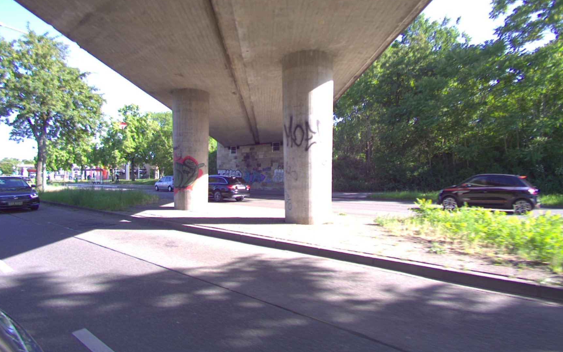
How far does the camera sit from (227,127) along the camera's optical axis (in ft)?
68.4

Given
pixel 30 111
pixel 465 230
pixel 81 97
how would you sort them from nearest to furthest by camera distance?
pixel 465 230
pixel 30 111
pixel 81 97

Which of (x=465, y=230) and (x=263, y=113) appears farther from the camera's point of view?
(x=263, y=113)

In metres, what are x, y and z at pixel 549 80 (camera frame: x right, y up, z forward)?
(15.28, 5.29, 18.93)

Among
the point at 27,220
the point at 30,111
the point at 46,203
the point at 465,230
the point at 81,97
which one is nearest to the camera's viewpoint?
the point at 465,230

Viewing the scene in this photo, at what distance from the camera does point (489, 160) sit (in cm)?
2319

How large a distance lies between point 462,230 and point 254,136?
22153 millimetres

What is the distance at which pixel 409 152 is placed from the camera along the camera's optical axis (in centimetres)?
2642

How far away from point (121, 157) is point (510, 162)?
49.9 meters

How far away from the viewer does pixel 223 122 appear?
1898 centimetres

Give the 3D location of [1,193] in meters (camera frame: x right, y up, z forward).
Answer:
(-11.69, -0.70, 13.21)

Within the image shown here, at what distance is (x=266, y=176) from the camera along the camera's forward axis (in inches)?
1232

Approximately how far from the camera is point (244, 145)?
3313 cm

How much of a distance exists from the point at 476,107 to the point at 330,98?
56.6 feet

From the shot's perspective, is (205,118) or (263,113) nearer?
(205,118)

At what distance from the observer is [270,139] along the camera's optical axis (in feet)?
92.0

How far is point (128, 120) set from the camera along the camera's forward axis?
2094 inches

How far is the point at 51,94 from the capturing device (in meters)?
19.6

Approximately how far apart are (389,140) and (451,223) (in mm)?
19350

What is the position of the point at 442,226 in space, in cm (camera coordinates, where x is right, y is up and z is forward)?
(347, -105, 712)

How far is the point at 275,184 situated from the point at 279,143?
154 inches

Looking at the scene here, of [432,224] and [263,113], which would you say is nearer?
[432,224]

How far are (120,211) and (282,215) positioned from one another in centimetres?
619
